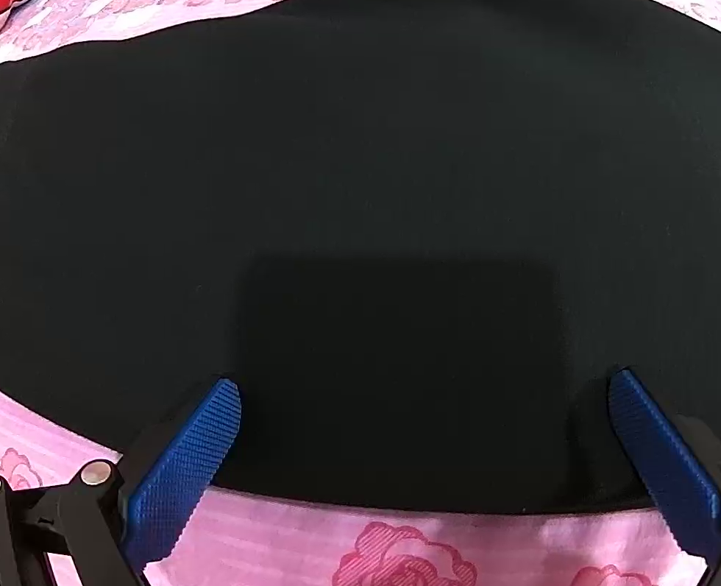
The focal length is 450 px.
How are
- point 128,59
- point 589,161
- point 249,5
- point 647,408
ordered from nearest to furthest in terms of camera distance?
1. point 647,408
2. point 589,161
3. point 128,59
4. point 249,5

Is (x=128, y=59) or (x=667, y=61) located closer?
(x=667, y=61)

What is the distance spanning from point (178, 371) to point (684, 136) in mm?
201

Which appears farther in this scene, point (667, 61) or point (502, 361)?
point (667, 61)

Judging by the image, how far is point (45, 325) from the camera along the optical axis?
0.139m

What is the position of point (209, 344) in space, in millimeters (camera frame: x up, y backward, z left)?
(-16, -131, 46)

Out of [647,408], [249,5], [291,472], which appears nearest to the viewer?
[647,408]

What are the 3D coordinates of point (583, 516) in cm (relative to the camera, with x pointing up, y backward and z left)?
(-6.4, -10.4, -5.9)

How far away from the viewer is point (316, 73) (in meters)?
0.165

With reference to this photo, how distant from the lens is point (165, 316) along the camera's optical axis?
136 millimetres

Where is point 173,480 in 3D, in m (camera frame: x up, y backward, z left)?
(-0.039, -0.083, 0.040)

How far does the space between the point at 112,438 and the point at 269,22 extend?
18.2cm

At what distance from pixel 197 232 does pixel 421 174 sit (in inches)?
3.06

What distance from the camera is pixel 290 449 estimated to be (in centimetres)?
11.8

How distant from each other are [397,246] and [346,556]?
0.092 m

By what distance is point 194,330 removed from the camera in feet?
0.436

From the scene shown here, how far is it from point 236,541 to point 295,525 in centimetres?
1.9

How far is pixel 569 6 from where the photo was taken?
160mm

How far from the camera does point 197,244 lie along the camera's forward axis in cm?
14.4

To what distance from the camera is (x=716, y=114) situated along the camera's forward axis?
14.0 centimetres

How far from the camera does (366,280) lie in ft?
0.434

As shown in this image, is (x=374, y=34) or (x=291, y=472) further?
(x=374, y=34)

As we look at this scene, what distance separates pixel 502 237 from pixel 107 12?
1.201 ft
